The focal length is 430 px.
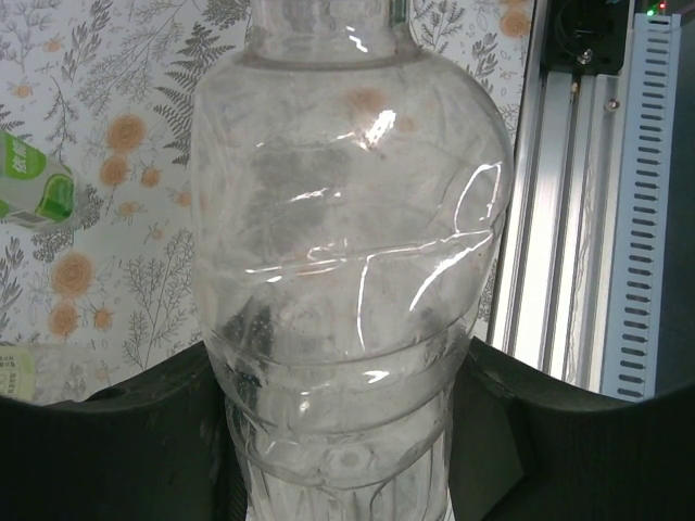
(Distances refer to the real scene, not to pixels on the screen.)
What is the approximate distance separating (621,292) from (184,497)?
38.0cm

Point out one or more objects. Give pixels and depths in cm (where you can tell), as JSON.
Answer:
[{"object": "colourless bottle", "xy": [348, 249]}, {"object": "aluminium rail", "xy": [566, 217], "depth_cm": 36.7}]

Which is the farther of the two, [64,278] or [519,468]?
[64,278]

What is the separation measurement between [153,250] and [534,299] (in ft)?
1.121

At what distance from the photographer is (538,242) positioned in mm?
365

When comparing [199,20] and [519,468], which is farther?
[199,20]

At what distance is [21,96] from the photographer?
0.439m

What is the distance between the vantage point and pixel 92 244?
0.399 m

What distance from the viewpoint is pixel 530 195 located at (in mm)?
373

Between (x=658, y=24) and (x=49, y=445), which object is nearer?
(x=49, y=445)

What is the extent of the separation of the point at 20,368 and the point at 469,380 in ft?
1.070

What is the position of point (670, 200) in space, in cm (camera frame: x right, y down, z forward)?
(28.2, -5.3, 36.2)

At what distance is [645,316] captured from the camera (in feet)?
1.134

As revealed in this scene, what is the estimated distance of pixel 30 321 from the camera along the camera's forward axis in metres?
0.389

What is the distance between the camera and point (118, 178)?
0.411 metres

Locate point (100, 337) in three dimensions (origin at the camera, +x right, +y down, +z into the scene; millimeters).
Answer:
(-219, 68, 381)

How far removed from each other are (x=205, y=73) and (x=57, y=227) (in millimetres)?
209

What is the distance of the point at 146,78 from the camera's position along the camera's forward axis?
43.0 centimetres
